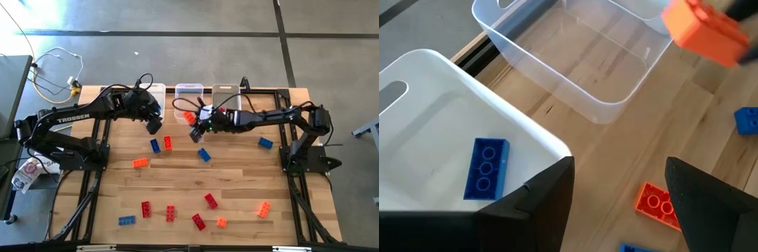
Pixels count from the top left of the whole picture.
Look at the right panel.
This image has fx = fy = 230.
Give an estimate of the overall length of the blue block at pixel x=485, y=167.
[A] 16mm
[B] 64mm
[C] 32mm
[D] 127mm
[B]
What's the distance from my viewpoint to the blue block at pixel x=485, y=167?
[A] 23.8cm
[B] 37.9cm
[A]
